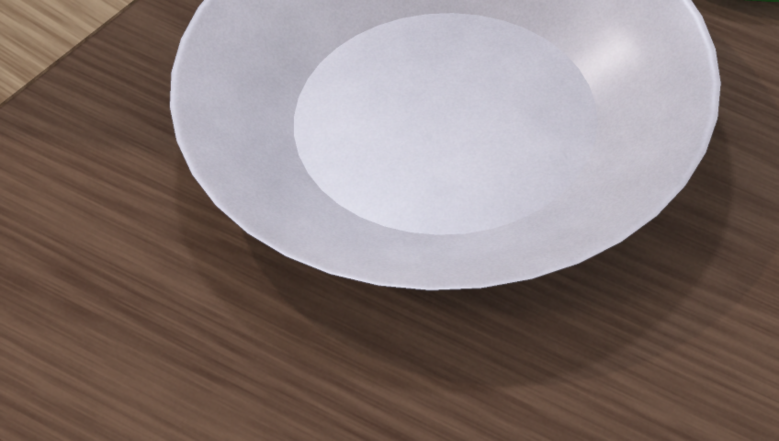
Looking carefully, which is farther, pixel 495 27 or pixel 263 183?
pixel 495 27

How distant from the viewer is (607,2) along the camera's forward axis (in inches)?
30.66

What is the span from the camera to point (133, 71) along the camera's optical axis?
78.6 centimetres

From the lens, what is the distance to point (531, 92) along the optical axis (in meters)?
0.768

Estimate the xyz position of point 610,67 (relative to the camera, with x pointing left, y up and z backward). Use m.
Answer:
(-0.067, 0.046, -0.769)

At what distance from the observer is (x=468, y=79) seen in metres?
0.773

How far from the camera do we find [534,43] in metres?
0.782

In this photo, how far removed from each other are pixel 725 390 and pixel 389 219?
0.364 feet

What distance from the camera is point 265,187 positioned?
0.735 meters

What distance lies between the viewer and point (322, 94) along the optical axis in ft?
2.529

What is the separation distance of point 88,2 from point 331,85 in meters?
0.089

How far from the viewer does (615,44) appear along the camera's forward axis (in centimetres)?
77.2

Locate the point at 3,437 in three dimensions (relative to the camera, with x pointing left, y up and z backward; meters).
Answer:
(0.106, -0.060, -0.695)

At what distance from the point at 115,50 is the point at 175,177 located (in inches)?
2.30

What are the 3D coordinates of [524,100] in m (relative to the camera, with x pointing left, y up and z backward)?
(-0.041, 0.036, -0.766)

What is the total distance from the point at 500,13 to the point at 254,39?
0.255 feet

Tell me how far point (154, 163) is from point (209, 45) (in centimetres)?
3.9

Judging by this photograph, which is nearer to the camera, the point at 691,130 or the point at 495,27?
the point at 691,130

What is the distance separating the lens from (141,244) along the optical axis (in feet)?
2.425

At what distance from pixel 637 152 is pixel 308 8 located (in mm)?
117
